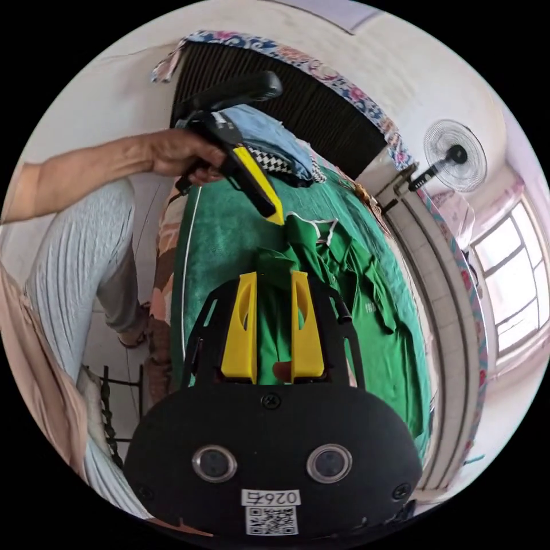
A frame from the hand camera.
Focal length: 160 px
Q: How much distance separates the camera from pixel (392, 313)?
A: Somewhere near 45.3 cm.
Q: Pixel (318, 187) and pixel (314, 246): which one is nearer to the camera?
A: Pixel (314, 246) is the nearer one.
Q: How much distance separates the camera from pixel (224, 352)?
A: Looks like 6.7 cm.
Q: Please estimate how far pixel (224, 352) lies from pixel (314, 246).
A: Looks like 32.0 cm.
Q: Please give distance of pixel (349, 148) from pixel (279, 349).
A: 131.0 cm
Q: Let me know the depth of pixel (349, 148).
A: It's about 85.8 cm away.
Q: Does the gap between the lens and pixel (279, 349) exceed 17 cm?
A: yes
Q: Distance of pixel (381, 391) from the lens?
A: Around 30.6 cm.
